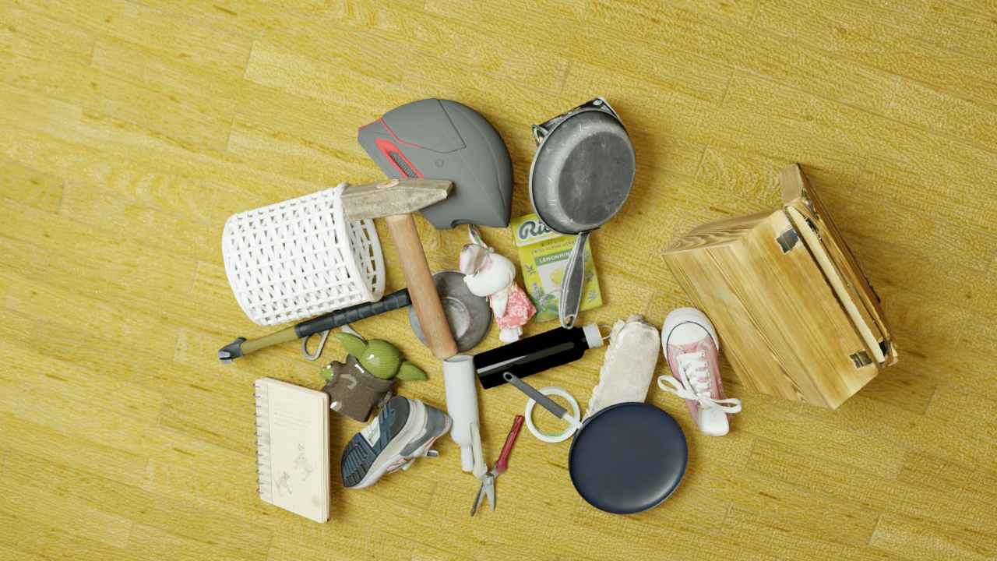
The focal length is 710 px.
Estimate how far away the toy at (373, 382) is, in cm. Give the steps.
Edge pixels: (335, 336), (425, 374)
True size across the view ~ 16.3 cm
Size in pixels = sqrt((425 - 335)**2 + (374 - 336)**2) = 98 px
Distance = focal length * true size / size in pixels = 710 * 16.3 / 98 = 118.1 cm
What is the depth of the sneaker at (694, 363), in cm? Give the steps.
Edge pixels: (672, 310), (716, 436)
True size across the view ~ 21.2 cm
Size in pixels = sqrt((716 - 672)**2 + (436 - 310)**2) = 133 px
Distance = focal length * true size / size in pixels = 710 * 21.2 / 133 = 113.2 cm
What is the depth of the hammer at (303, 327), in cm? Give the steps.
Edge pixels: (217, 355), (409, 294)
True size across the view ~ 32.6 cm
Size in pixels = sqrt((409 - 217)**2 + (355 - 294)**2) = 201 px
Distance = focal length * true size / size in pixels = 710 * 32.6 / 201 = 115.2 cm
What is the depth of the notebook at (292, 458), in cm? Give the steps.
Edge pixels: (292, 383), (294, 513)
True size across the view ~ 21.9 cm
Size in pixels = sqrt((294 - 292)**2 + (513 - 383)**2) = 130 px
Distance = focal length * true size / size in pixels = 710 * 21.9 / 130 = 119.6 cm
